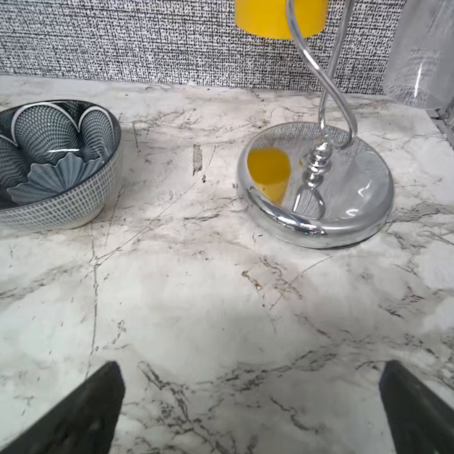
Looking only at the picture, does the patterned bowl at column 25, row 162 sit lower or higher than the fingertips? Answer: higher
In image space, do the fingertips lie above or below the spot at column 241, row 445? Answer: above
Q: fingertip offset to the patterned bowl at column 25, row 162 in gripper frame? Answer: left: 19.1 cm, up: 3.5 cm and forward: 15.7 cm
